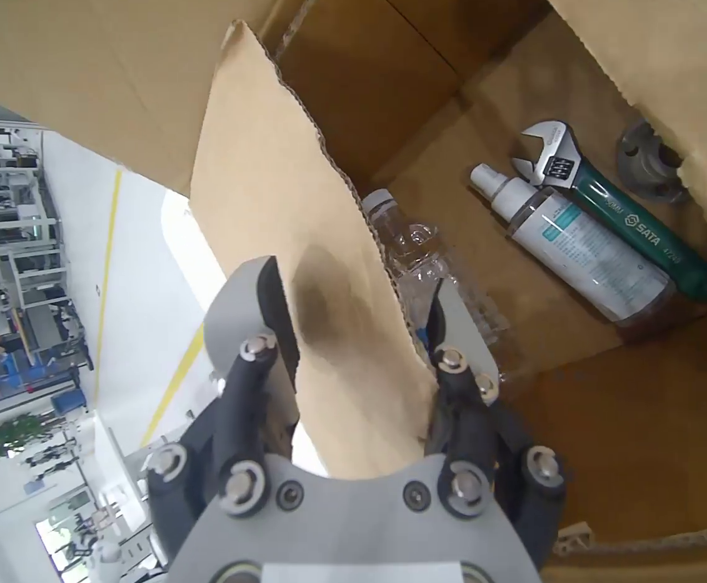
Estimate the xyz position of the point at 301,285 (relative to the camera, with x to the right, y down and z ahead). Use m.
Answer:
(-0.023, -0.003, 0.136)

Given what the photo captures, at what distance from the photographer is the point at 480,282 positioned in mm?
248

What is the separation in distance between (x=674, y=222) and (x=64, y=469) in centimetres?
715.8

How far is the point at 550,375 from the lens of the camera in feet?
0.74

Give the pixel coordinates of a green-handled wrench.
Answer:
(624, 227)

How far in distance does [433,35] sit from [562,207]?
0.14 metres

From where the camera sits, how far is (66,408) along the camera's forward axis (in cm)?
451.1

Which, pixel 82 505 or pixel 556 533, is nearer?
pixel 556 533

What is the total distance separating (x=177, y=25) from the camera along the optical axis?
0.12 m

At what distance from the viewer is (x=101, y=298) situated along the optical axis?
3.10m

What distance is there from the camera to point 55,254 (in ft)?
12.32

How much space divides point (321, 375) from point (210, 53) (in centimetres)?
16.3

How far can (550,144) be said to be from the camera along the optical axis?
19.0cm

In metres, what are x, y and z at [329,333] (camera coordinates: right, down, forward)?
(-0.011, 0.018, 0.131)

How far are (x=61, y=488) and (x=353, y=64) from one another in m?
7.13

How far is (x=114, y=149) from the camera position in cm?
15.8

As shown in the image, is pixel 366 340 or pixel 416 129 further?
pixel 416 129

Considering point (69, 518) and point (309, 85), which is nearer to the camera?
point (309, 85)
